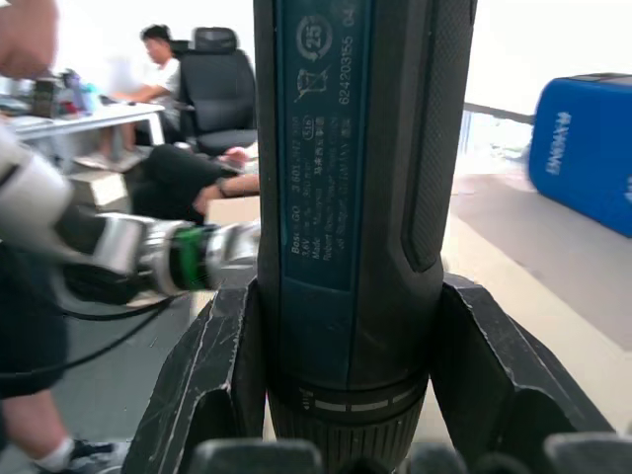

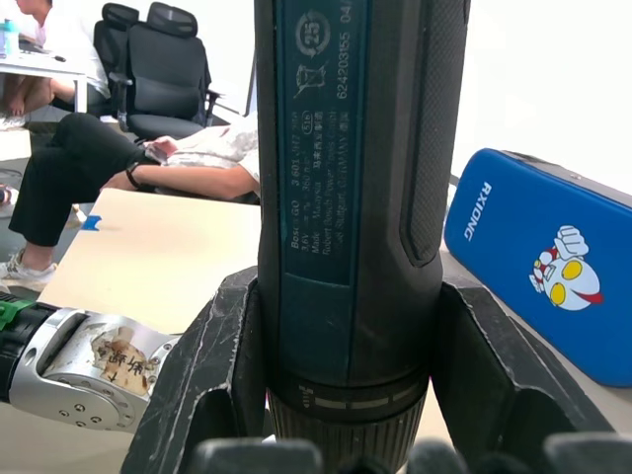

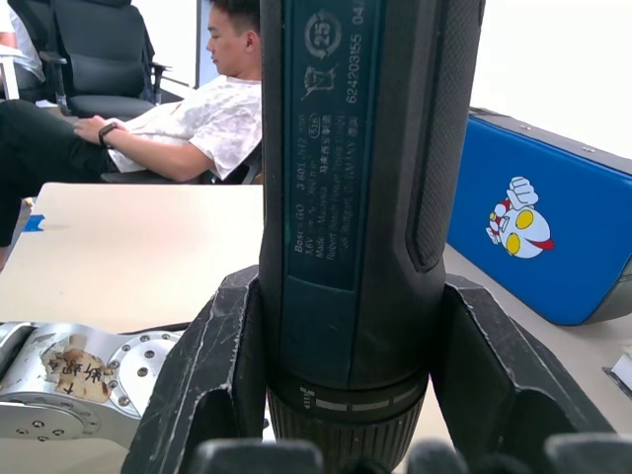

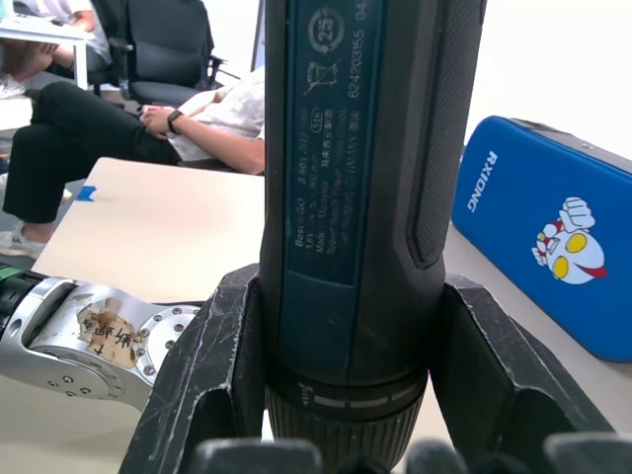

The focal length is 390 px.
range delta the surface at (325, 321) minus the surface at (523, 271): -45.7 cm.
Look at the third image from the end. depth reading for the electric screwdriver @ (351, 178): 6.0 cm.
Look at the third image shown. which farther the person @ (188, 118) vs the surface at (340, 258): The person @ (188, 118).
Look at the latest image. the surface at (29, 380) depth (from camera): 19.6 cm.
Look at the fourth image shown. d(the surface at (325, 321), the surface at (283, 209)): 2.1 cm.
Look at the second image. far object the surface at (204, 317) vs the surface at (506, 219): The surface at (506, 219).
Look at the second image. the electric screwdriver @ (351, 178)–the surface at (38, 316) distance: 22.5 cm.
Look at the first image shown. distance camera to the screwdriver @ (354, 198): 6.0 cm.
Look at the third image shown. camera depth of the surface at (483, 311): 6.8 cm.
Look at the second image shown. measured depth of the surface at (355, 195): 6.1 cm.
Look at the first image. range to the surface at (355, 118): 5.8 cm.
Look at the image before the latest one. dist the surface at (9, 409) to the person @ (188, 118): 110.8 cm.
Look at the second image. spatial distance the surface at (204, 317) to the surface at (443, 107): 5.4 cm.
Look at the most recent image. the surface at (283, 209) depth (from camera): 6.5 cm.
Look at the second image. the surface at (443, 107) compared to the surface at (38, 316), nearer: The surface at (443, 107).
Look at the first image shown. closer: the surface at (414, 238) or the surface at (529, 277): The surface at (414, 238).
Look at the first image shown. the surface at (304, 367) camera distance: 7.4 cm.
